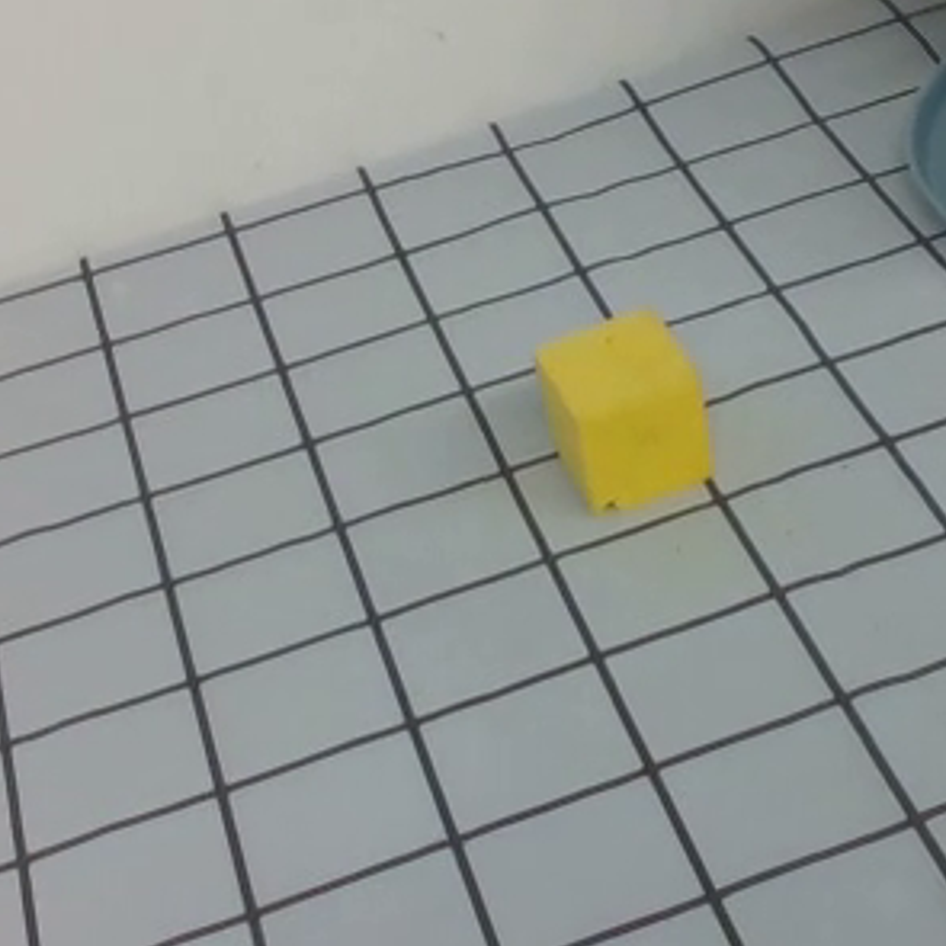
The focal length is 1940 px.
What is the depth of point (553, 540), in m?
0.51
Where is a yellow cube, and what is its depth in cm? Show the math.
Pixel: (623, 392)
Opposite edges: (597, 328), (656, 494)
Apparent size = √((656 − 597)² + (494 − 328)²) = 176 px
Physical size ≈ 4.6 cm
Distance from the camera = focal length × physical size / apparent size = 1940 × 4.6 / 176 = 50.7 cm
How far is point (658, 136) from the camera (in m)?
0.65
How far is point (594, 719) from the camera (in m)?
0.46
